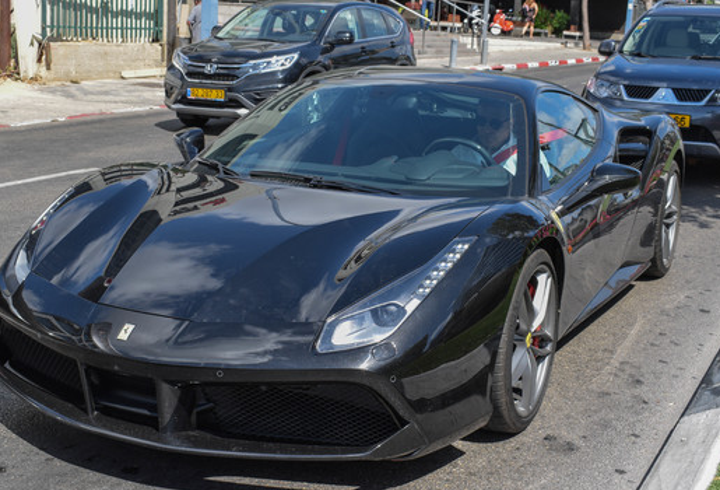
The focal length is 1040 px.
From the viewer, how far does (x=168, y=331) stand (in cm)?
343

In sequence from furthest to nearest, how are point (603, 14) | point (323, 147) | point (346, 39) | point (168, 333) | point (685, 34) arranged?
1. point (603, 14)
2. point (346, 39)
3. point (685, 34)
4. point (323, 147)
5. point (168, 333)

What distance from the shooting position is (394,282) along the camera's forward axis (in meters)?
3.61

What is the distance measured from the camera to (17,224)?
776 centimetres

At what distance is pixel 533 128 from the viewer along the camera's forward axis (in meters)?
4.83

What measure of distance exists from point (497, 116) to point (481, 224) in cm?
101

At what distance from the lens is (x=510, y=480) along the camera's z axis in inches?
152

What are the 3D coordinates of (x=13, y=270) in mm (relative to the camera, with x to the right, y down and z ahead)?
(-1341, 100, 3986)

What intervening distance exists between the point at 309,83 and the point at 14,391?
2411 mm

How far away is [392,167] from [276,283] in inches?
48.4

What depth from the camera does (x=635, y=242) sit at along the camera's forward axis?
19.2 ft

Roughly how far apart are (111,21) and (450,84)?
1671 centimetres

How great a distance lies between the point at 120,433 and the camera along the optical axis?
3.45m

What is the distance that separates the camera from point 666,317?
613cm

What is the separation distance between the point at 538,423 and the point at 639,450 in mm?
430

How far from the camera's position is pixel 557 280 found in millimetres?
4575

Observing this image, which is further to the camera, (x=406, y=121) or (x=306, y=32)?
(x=306, y=32)

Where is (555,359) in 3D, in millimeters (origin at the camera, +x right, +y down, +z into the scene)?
(982, 572, 5246)

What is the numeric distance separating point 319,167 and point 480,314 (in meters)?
1.30

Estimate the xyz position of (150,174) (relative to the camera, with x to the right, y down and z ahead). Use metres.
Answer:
(-0.95, -0.32, 4.68)

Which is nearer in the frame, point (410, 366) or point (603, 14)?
point (410, 366)

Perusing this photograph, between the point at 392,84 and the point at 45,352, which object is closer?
the point at 45,352

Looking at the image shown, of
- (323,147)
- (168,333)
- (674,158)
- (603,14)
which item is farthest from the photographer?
(603,14)
